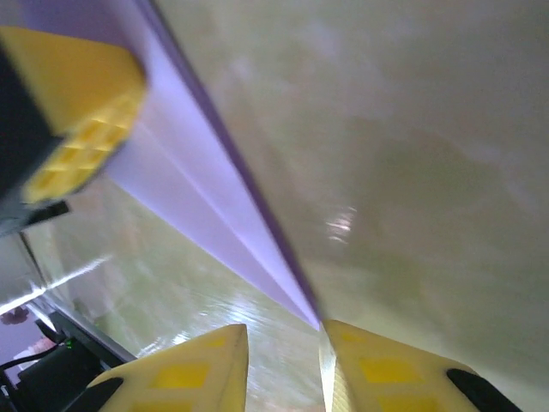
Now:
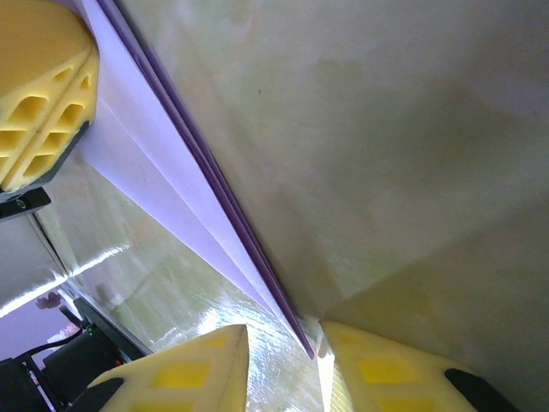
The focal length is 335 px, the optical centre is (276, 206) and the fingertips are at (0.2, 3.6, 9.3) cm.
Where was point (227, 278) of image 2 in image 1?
[245, 279]
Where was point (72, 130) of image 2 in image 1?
[109, 149]
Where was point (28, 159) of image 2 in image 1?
[74, 172]
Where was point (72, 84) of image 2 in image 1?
[120, 110]
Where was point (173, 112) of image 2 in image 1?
[223, 137]
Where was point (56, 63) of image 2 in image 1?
[118, 93]
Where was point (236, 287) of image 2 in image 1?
[252, 288]
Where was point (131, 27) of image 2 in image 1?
[191, 70]
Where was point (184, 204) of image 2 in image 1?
[214, 214]
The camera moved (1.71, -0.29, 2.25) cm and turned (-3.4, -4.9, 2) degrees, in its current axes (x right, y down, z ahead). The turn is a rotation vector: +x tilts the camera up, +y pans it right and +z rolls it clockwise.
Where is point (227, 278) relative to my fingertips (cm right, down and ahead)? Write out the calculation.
Same point in image 1: (245, 279)
Lens distortion: small
Corrected for the turn = (245, 279) rotated by (3.4, 4.9, -2) degrees = (276, 259)
Disparity in x = 276 - 227 = 49 px
Pixels from centre = 276 - 276 = 0 px
Depth = (focal length * move right - pixels from centre * move ahead) / disparity = (335 * 1.71 - 0 * 2.25) / 49 = (572.85 - 0) / 49 = 572.85 / 49 = 11.7 cm
Right of the camera = (x - centre x) * depth / focal length = (227 - 276) * 11.7 / 335 = -1.7 cm
Down from the camera = (y - centre y) * depth / focal length = (278 - 206) * 11.7 / 335 = 2.5 cm
Offset = (right, down, depth) - fingertips = (-1.7, 2.5, 11.7) - (0.2, 3.6, 9.3) = (-1.9, -1.1, 2.4) cm
Would closing now pinch that exact spot? no
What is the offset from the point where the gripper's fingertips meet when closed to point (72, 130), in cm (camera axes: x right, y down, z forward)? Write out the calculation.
Same point in image 1: (109, 149)
Lens distortion: small
Corrected for the turn = (109, 149) rotated by (3.4, 4.9, -2) degrees = (140, 136)
Disparity in x = 140 - 72 = 68 px
Pixels from centre = 140 - 276 = -136 px
Depth = (focal length * move right - pixels from centre * move ahead) / disparity = (335 * 1.71 - (-136) * 2.25) / 68 = (572.85 - (-306)) / 68 = 878.85 / 68 = 12.9 cm
Right of the camera = (x - centre x) * depth / focal length = (72 - 276) * 12.9 / 335 = -7.9 cm
Down from the camera = (y - centre y) * depth / focal length = (130 - 206) * 12.9 / 335 = -2.9 cm
Offset = (right, down, depth) - fingertips = (-7.9, -2.9, 12.9) - (0.2, 3.6, 9.3) = (-8.1, -6.5, 3.6) cm
Would closing now pinch that exact spot? no
